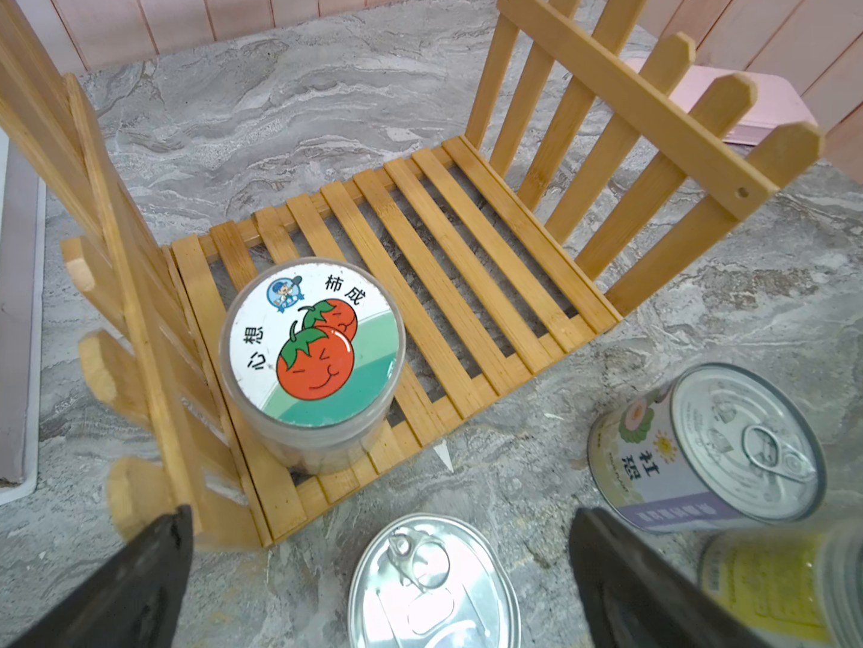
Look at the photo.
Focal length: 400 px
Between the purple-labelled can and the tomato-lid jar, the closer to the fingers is the tomato-lid jar.
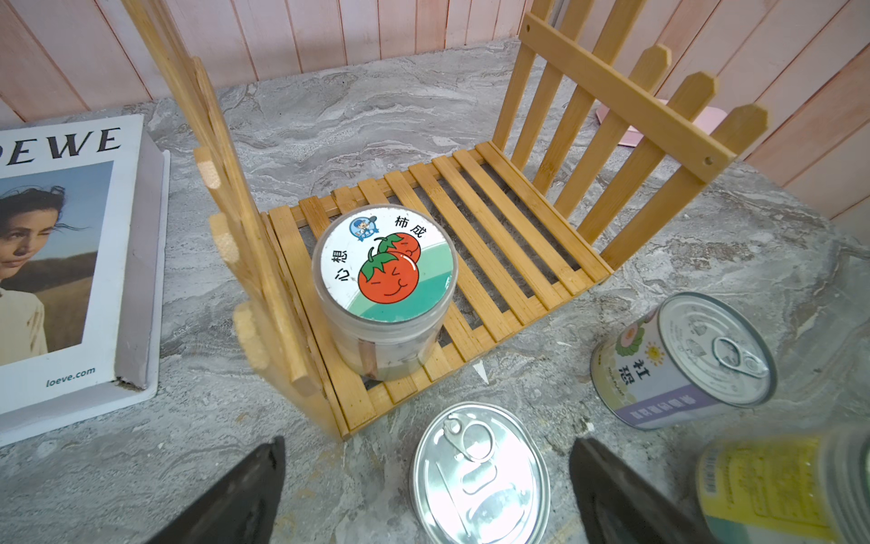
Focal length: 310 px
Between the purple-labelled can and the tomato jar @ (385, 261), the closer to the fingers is the tomato jar.
